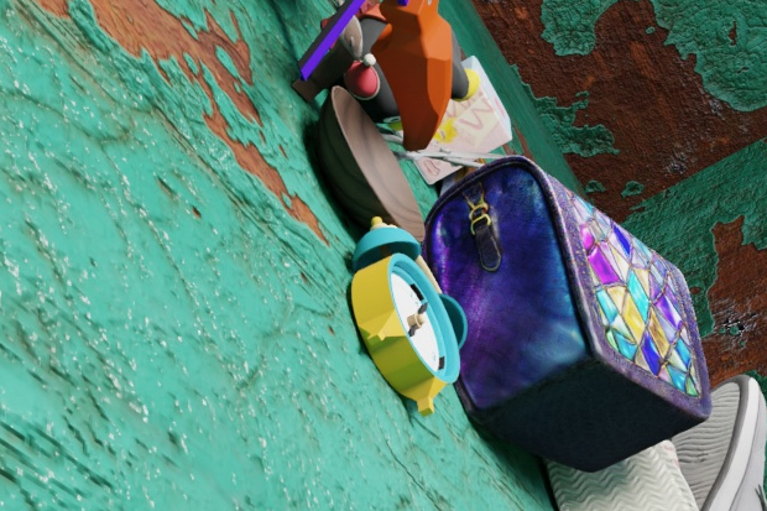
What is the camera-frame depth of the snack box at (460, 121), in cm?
110.6
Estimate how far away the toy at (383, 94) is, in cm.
90.9
